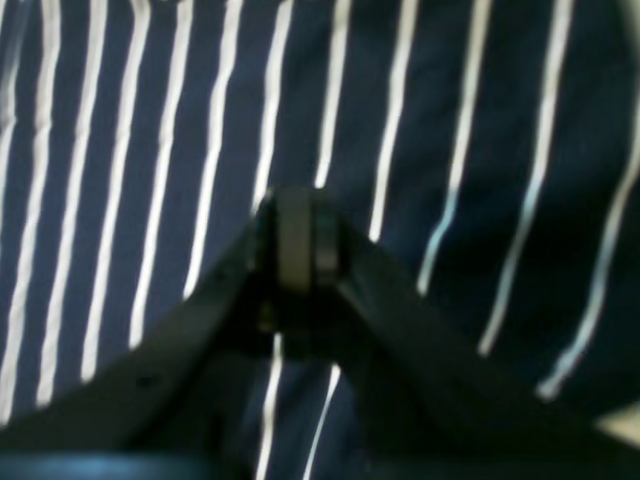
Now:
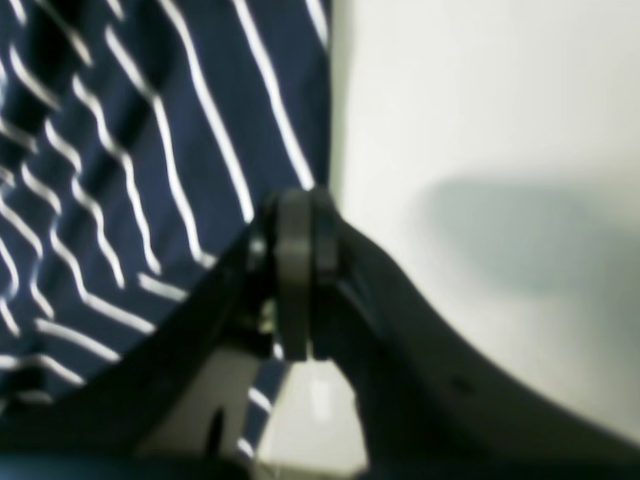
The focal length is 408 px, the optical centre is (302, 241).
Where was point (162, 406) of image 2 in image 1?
on the gripper
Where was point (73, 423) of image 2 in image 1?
on the gripper
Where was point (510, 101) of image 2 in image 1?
out of view
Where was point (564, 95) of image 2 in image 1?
out of view
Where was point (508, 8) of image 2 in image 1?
out of view
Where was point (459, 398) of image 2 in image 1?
on the gripper
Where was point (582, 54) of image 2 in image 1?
out of view
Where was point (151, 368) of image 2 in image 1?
on the gripper
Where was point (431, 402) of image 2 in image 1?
on the gripper
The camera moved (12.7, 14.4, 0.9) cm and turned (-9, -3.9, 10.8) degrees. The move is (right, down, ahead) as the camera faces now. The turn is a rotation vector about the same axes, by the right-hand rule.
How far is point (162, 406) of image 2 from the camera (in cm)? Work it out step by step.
In image 1: it moves with the camera, so can't triangulate
Estimated depth ~ 5.3 cm
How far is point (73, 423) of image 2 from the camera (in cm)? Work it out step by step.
In image 1: it moves with the camera, so can't triangulate
Estimated depth ~ 5.0 cm
